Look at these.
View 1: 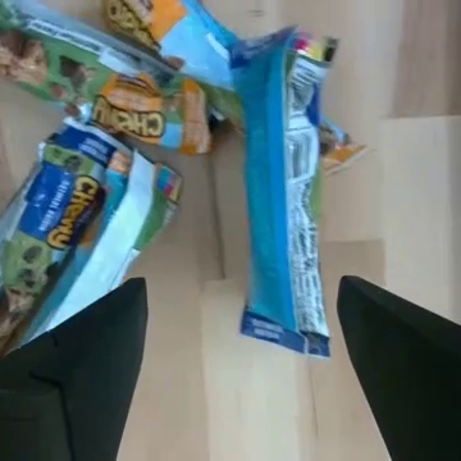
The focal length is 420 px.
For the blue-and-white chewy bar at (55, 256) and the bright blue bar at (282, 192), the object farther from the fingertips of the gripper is the blue-and-white chewy bar.
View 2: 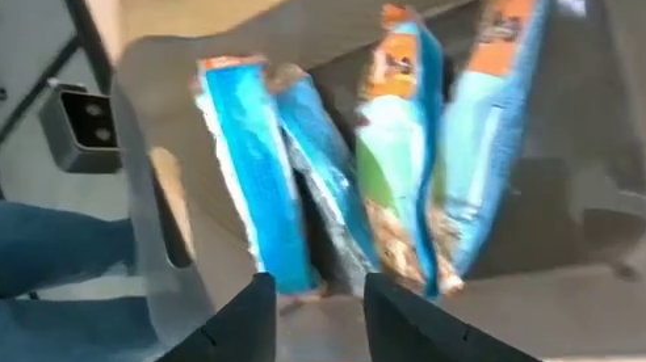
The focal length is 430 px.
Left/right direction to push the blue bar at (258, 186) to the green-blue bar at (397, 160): right.
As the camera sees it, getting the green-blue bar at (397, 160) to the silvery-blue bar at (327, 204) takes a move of 1 inch left, 1 inch down and 1 inch forward.
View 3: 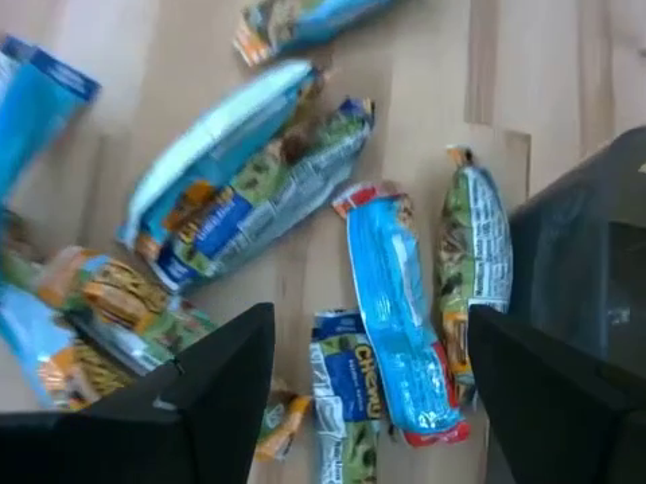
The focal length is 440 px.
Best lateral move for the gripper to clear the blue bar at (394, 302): left.
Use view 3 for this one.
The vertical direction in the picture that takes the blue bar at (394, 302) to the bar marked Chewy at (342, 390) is down.
